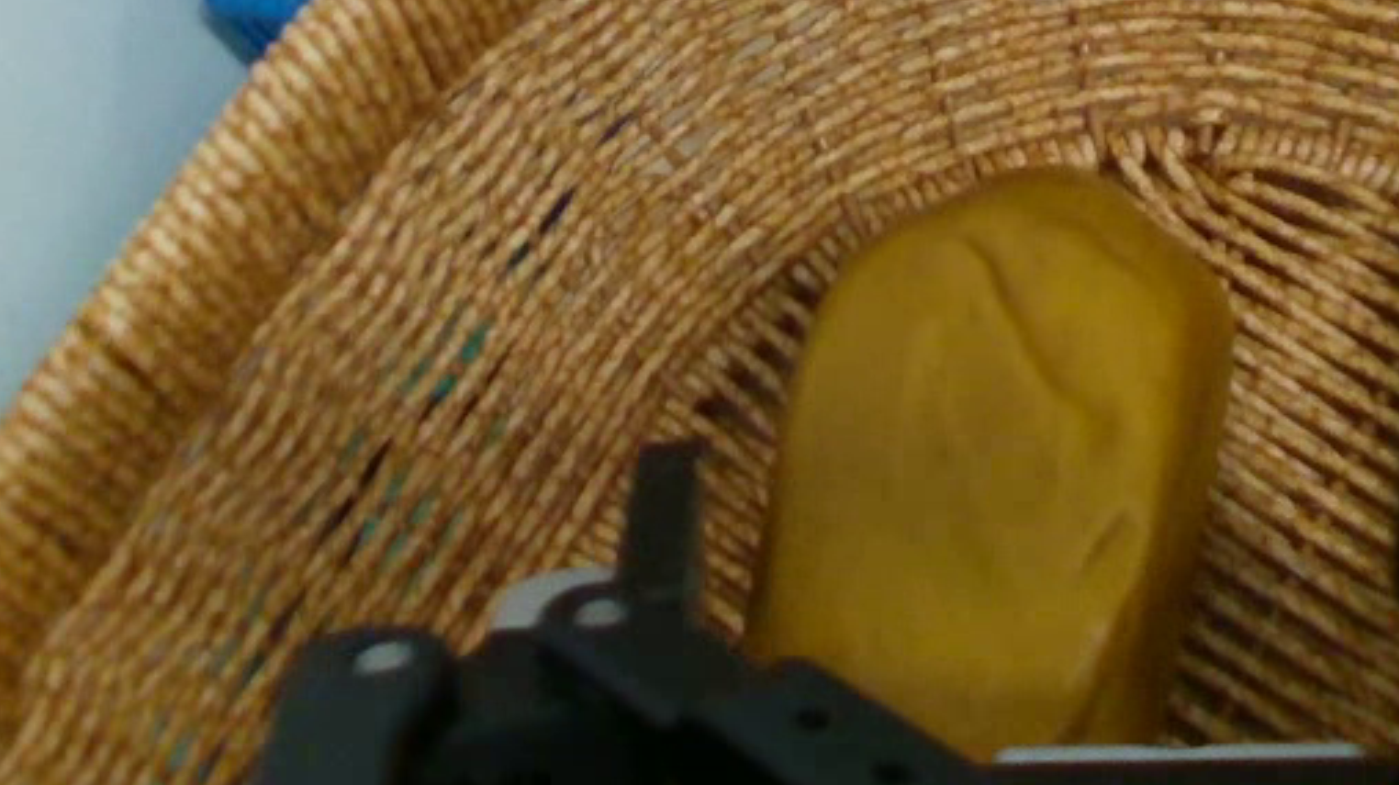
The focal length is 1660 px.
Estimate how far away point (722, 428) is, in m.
0.25
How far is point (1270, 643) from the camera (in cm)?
23.0
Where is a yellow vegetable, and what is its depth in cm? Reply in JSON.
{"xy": [1006, 455], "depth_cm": 18.6}
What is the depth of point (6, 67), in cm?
36.2
